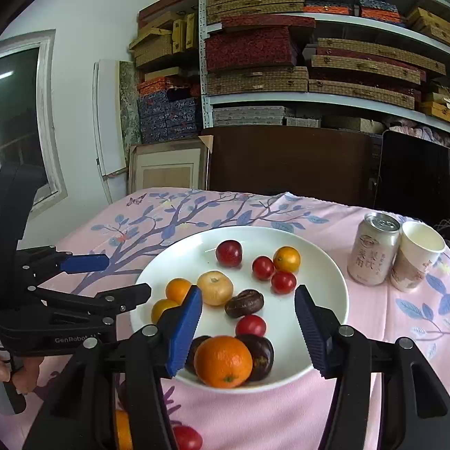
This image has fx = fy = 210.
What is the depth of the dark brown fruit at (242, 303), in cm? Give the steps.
True size ≈ 4.4 cm
Edges: (224, 310), (263, 297)
Apparent size = √((263 - 224)² + (310 - 297)²) = 41 px
Distance from the camera = focal length × true size / apparent size = 210 × 4.4 / 41 = 22.5 cm
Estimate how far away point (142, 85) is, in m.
1.108
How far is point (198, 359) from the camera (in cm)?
13.4
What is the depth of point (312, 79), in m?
0.776
